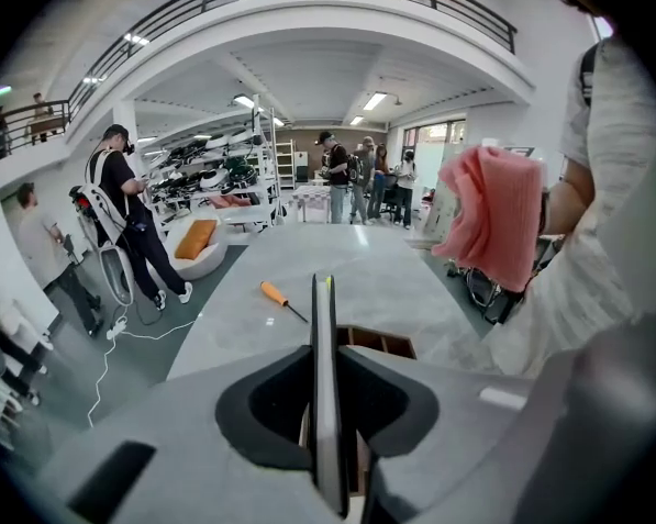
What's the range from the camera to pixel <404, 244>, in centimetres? 67.2 cm.
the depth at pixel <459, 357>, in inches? 10.6 in.
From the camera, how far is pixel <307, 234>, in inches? 28.3 in.
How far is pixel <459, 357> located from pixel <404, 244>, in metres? 0.491 m.
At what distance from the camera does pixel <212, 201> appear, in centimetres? 250.7 cm.
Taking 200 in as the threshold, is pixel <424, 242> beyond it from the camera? Nope.
